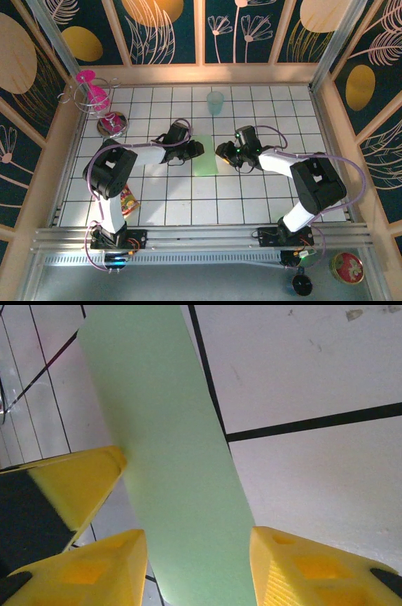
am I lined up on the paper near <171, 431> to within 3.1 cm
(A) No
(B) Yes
(B) Yes

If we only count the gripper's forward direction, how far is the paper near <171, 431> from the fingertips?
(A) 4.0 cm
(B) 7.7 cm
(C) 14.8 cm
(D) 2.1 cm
(B) 7.7 cm

